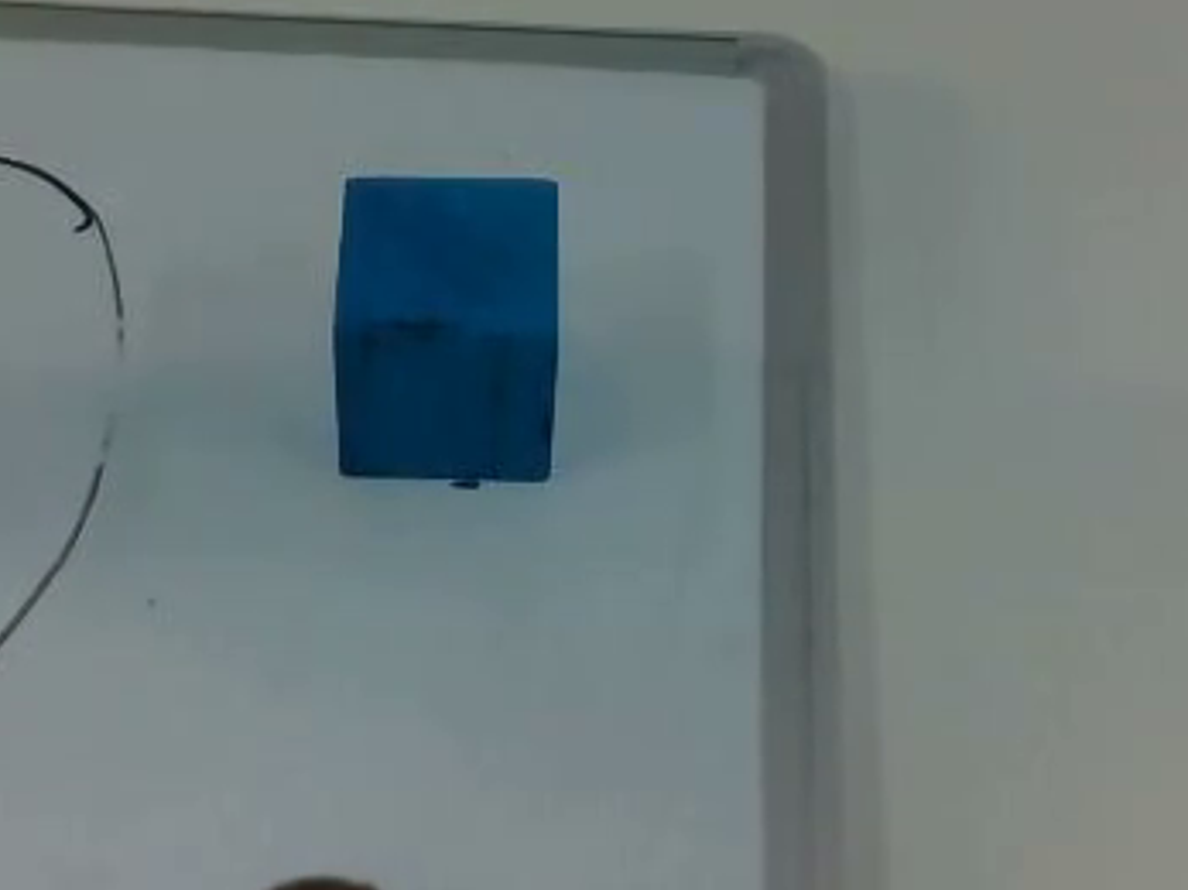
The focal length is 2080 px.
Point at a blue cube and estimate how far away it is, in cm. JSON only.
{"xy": [446, 326], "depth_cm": 44.5}
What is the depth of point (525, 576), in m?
0.47
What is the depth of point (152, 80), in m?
0.58
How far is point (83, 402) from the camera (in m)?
0.50
